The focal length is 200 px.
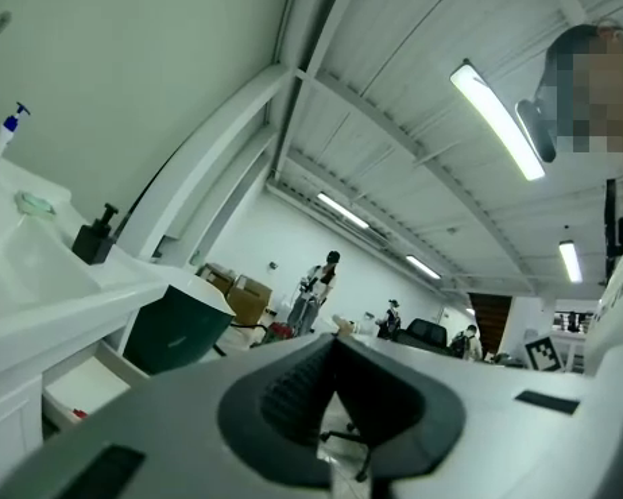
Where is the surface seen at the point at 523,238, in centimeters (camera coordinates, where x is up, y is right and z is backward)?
(10.7, 299.9, -200.4)

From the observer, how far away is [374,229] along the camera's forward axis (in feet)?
12.66

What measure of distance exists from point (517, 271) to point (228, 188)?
4.56 m

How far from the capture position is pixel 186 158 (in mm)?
1235

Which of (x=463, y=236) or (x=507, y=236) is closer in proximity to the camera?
(x=507, y=236)

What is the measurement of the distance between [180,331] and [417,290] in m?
4.50

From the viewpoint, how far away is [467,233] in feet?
8.58

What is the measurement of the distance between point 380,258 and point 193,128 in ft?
12.52

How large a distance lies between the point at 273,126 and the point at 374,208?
2.05 meters

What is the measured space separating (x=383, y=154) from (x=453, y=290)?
335.6cm

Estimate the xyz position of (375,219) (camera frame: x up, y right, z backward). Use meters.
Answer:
(0.519, 1.095, -3.345)

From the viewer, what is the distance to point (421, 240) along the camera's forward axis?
3.54 m

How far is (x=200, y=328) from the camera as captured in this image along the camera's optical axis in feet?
3.52

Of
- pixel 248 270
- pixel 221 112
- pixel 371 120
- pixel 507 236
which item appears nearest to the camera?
pixel 221 112

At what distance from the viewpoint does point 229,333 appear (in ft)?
7.64

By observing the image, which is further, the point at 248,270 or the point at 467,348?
the point at 248,270

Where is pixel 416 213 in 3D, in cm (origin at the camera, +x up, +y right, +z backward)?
(55.5, 164.1, -291.3)

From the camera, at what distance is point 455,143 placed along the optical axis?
1521 millimetres

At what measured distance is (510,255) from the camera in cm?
226.0

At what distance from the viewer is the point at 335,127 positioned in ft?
7.35

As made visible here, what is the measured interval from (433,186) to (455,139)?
2.410 feet

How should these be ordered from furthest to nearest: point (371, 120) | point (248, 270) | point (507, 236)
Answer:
point (248, 270)
point (507, 236)
point (371, 120)

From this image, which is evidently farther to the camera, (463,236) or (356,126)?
(463,236)
